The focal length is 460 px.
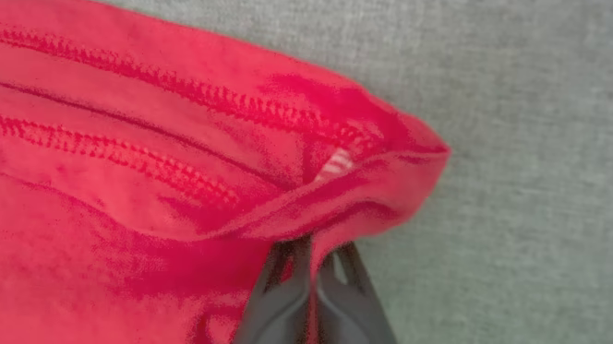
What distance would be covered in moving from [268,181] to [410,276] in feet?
0.149

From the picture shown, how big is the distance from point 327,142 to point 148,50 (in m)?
0.056

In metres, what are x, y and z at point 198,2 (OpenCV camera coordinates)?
(-0.030, -0.047, 0.128)

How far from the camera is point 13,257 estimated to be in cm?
12.8

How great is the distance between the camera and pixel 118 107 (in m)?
0.126

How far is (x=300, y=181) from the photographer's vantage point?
0.121m

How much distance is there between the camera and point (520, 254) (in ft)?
0.381

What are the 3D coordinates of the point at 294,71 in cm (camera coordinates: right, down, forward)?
(-0.3, -2.6, 12.0)

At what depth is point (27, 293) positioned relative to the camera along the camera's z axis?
127 millimetres

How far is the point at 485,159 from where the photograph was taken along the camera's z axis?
0.389 feet

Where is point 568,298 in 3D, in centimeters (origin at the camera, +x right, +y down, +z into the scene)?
(6.8, 3.3, 11.5)

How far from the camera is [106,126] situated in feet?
0.407

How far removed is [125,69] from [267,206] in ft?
0.189

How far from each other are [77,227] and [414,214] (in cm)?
9.5

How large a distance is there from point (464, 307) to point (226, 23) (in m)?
0.100

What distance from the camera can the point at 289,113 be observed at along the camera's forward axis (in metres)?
0.121

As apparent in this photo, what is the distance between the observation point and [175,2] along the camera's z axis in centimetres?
12.8

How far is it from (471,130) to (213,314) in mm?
86
